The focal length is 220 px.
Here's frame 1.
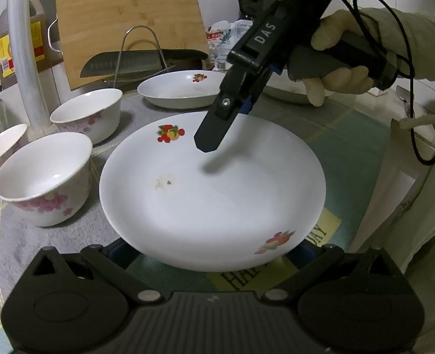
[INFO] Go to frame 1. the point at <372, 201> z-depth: 18.6 cm
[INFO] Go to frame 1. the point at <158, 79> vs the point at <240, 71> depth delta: 27.8 cm
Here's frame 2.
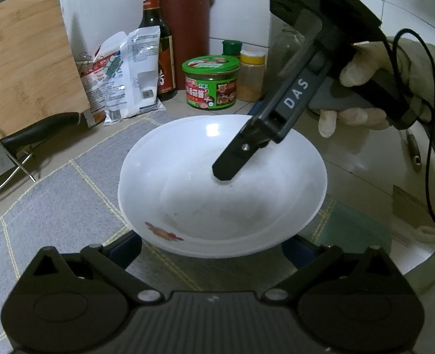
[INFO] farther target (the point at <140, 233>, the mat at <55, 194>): the mat at <55, 194>
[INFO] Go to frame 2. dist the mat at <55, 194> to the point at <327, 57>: 31.8 cm
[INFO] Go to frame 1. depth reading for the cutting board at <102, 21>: 30.5 cm
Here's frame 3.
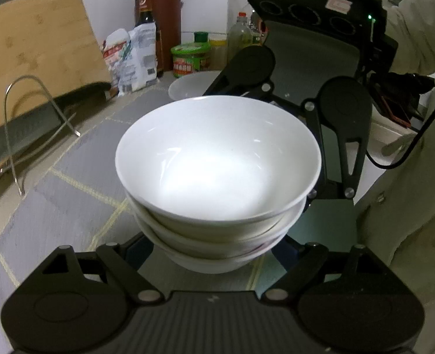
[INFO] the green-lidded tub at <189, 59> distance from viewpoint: 45.6 cm
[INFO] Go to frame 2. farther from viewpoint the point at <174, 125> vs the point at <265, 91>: the point at <265, 91>
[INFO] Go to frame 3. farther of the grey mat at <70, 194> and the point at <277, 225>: the grey mat at <70, 194>
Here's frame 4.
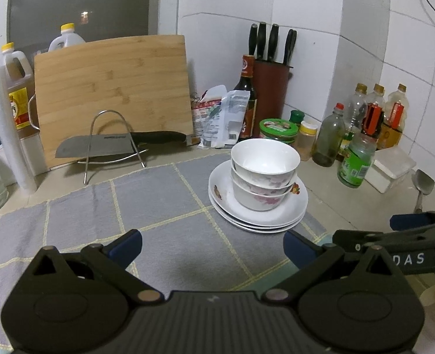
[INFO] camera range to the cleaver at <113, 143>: 41.5 cm
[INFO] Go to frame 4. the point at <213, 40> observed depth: 50.8 cm
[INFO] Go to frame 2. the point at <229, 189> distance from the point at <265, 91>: 31.2 cm
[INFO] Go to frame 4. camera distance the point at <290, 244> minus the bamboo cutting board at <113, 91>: -26.5 cm
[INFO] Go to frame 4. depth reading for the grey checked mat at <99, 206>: 36.4 cm
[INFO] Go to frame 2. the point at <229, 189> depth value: 17.8 cm
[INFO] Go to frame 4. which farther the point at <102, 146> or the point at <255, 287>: the point at <102, 146>
